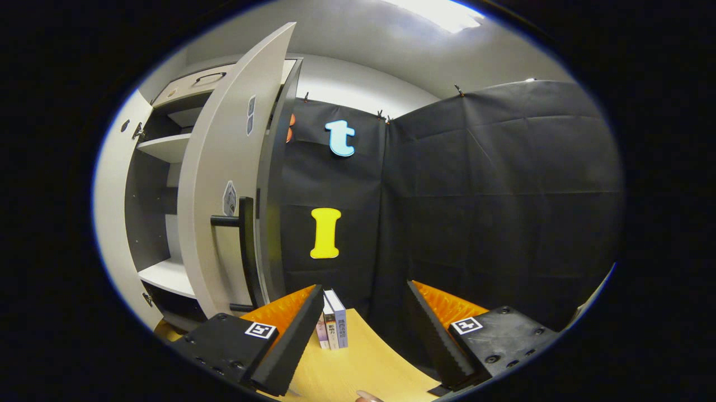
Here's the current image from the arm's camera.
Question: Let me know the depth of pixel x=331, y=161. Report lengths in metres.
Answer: approx. 1.031 meters

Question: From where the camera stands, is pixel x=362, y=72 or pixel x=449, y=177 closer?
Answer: pixel x=449, y=177

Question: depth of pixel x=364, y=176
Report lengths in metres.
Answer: approx. 1.133 meters

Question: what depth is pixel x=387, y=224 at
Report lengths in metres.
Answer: approx. 1.146 meters

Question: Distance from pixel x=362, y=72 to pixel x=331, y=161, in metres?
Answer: approx. 1.175 meters

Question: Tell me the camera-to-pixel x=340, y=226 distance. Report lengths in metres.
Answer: approx. 1.052 meters

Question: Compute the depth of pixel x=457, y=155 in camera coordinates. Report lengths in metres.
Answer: approx. 0.723 meters

